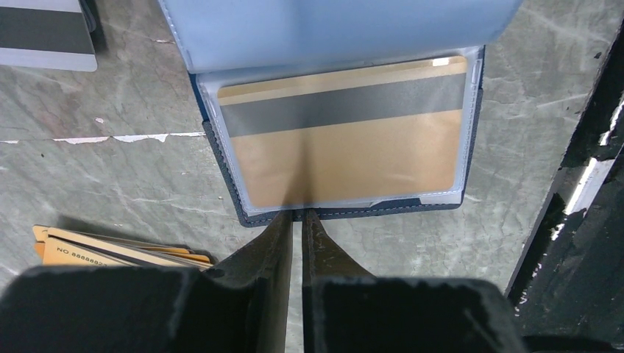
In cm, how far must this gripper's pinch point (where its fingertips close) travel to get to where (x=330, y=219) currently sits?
1.7

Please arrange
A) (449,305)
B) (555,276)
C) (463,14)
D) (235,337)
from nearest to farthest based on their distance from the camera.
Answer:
(449,305) → (235,337) → (463,14) → (555,276)

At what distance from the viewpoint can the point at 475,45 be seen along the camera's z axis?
0.10 metres

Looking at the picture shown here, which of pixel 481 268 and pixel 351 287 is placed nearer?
pixel 351 287

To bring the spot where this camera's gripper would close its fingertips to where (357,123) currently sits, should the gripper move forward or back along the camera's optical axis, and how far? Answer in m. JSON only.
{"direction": "back", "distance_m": 0.034}

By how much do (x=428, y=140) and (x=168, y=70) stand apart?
0.10 metres

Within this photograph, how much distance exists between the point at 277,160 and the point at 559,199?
0.430 ft

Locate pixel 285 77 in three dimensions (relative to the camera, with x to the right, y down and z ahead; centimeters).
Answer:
(-0.9, -3.4, 10.8)

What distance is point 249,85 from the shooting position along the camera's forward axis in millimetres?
110

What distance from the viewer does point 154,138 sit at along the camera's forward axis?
0.441ft

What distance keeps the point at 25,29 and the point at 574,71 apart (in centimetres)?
19.0

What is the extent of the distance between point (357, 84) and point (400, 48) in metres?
0.02

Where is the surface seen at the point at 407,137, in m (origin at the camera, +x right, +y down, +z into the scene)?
(0.036, -0.015, 0.118)

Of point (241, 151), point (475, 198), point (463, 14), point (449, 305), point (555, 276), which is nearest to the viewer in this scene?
point (449, 305)

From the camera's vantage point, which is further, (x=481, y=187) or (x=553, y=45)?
(x=481, y=187)

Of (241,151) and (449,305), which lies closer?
(449,305)

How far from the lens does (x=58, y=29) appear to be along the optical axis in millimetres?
103

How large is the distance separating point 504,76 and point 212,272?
11.9 centimetres

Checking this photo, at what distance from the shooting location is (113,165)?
14.3cm

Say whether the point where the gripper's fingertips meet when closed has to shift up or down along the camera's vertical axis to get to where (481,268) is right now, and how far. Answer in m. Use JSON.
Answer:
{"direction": "down", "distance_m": 0.032}

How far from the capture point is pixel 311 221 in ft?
0.39

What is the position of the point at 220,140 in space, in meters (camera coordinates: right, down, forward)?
(-0.035, -0.015, 0.123)

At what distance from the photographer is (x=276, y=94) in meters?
0.11

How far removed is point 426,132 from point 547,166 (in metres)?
0.06

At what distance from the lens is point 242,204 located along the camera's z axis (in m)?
0.14

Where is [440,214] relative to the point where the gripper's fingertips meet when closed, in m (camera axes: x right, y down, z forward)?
(0.068, 0.000, 0.002)

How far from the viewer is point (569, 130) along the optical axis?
12.6 cm
